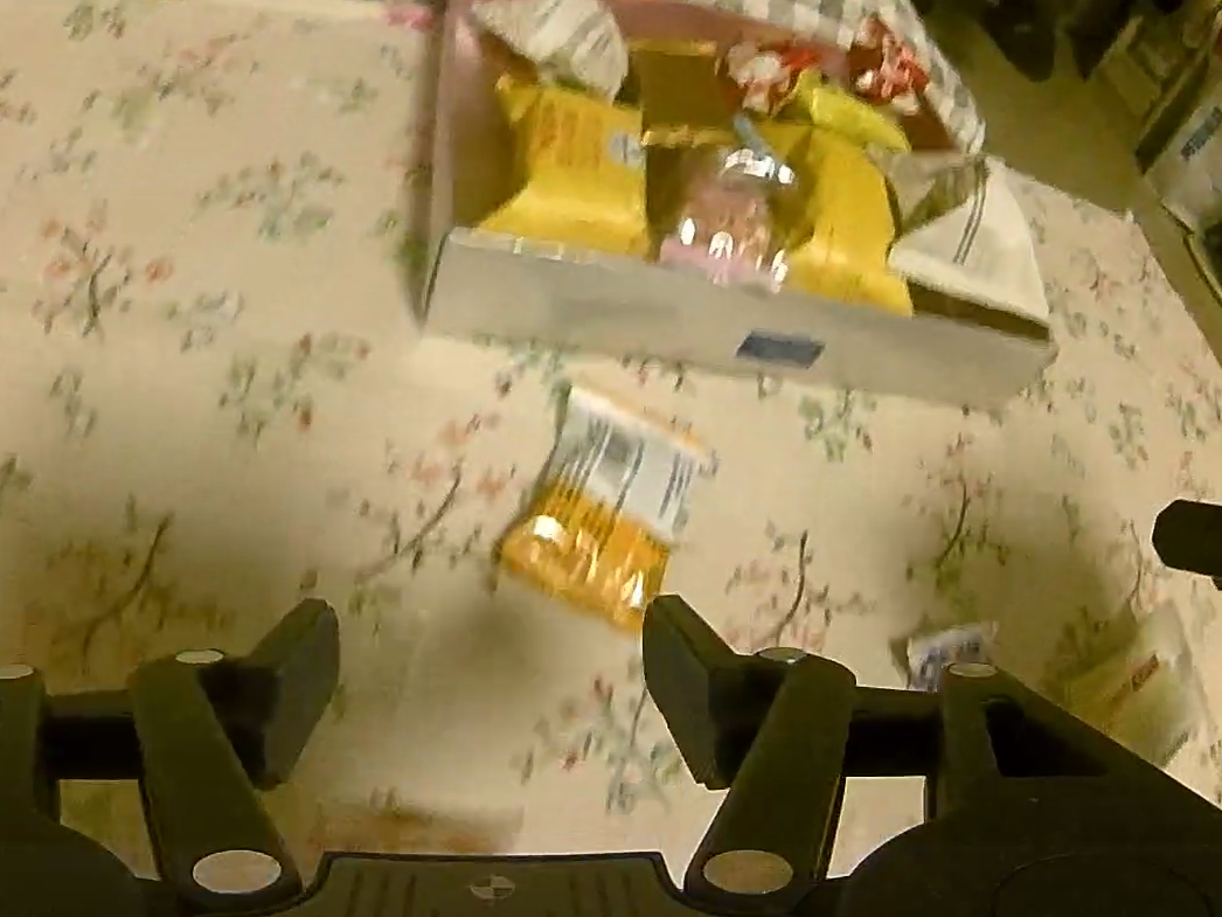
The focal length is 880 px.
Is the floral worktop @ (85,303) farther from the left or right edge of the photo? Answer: Right.
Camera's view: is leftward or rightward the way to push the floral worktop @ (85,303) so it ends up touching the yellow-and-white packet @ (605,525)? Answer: Rightward.
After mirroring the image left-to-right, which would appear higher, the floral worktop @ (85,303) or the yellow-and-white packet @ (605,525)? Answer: The floral worktop.
